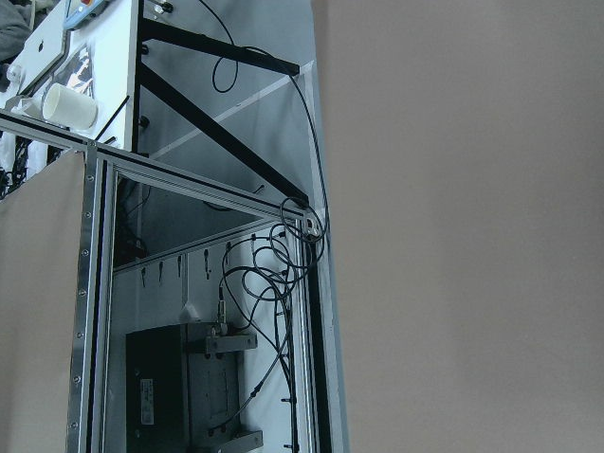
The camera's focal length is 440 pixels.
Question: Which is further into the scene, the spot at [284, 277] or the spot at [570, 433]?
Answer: The spot at [284, 277].

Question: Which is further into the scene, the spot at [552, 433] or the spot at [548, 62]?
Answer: The spot at [548, 62].

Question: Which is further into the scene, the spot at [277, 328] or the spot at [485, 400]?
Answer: The spot at [277, 328].

